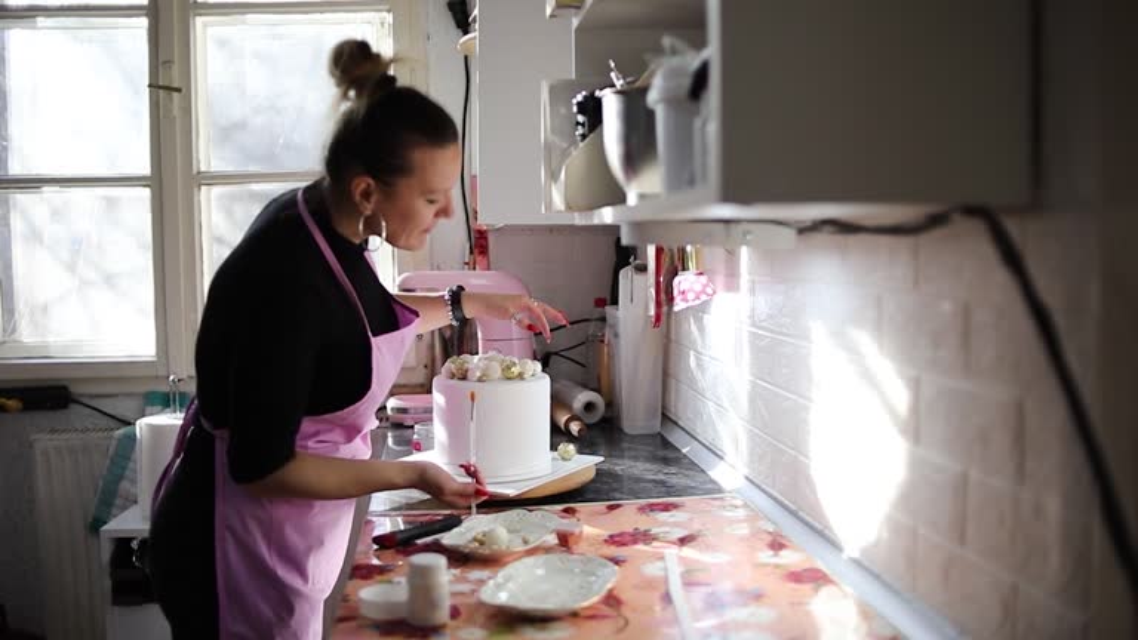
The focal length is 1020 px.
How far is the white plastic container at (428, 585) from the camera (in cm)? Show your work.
Edge pixels: (428, 552), (428, 627)
True size ≈ 8.7 cm
Size in the image = 627 − 552 = 75 px
Distance = focal length × true size ÷ size in the image = 1020 × 8.7 ÷ 75 = 118.3 cm
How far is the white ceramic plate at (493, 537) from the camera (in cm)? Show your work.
Edge pixels: (439, 542), (561, 522)
True size ≈ 18.5 cm
Size in the image = √((561 − 439)² + (542 − 522)²) = 124 px
Distance = focal length × true size ÷ size in the image = 1020 × 18.5 ÷ 124 = 152.2 cm
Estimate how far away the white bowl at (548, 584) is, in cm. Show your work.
Edge pixels: (482, 585), (615, 584)
True size ≈ 16.8 cm
Size in the image = √((615 − 482)² + (585 − 584)²) = 133 px
Distance = focal length × true size ÷ size in the image = 1020 × 16.8 ÷ 133 = 128.8 cm
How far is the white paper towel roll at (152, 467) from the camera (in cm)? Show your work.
Edge pixels: (181, 413), (148, 519)
True size ≈ 27.4 cm
Size in the image = √((181 − 148)² + (519 − 413)²) = 111 px
Distance = focal length × true size ÷ size in the image = 1020 × 27.4 ÷ 111 = 251.8 cm
